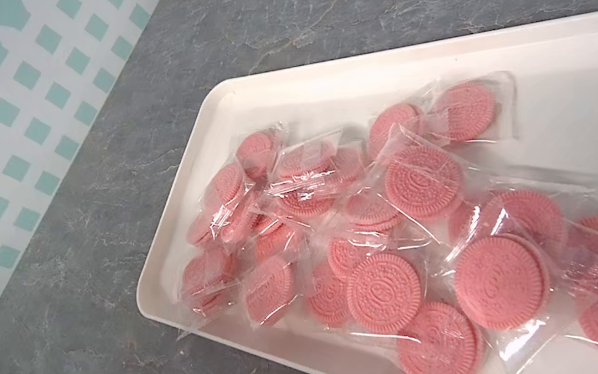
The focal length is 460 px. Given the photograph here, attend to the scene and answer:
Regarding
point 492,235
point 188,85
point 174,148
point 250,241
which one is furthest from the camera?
point 188,85

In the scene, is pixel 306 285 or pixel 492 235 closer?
pixel 492 235

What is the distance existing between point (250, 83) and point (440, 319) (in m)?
0.284

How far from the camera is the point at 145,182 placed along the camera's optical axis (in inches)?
20.50

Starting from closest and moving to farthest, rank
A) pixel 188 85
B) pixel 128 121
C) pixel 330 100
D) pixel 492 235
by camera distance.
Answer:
pixel 492 235 → pixel 330 100 → pixel 188 85 → pixel 128 121

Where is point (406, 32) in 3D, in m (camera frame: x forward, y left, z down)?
(0.393, -0.090, -0.123)

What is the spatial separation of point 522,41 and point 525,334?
0.183 m

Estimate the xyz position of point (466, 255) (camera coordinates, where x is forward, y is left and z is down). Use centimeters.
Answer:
(25.5, -9.1, 3.5)

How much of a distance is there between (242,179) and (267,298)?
0.097m

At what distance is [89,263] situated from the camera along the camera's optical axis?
1.697ft

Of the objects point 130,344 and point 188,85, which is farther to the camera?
point 188,85

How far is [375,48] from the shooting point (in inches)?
15.95

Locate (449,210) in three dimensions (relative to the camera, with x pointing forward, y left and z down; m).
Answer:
(0.277, -0.089, 0.013)

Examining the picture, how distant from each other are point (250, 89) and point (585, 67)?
0.284 meters

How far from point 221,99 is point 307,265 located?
229 millimetres

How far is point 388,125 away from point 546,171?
10.5cm

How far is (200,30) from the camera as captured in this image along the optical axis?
1.944ft

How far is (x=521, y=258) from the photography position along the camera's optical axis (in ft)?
0.765

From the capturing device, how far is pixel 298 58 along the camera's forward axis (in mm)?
459

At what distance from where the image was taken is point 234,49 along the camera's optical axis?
528mm

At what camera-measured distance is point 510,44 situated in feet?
1.036

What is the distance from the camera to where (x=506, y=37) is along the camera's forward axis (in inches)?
12.36

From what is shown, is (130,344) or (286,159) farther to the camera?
(130,344)
